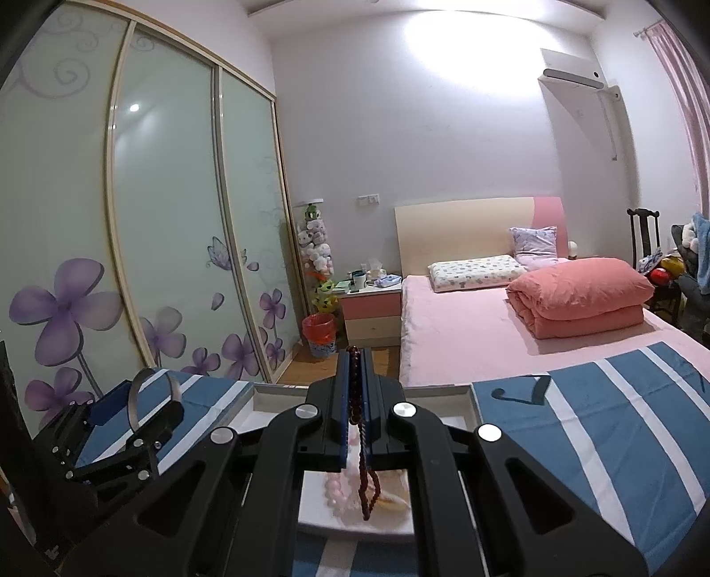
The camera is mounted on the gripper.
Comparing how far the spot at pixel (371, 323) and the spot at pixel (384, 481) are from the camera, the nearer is the spot at pixel (384, 481).
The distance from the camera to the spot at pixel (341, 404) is 0.08 m.
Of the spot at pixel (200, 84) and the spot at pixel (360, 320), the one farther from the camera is the spot at pixel (360, 320).
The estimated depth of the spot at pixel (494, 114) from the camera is 1.74 m.
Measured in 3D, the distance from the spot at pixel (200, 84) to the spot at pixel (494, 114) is 2.21 m.
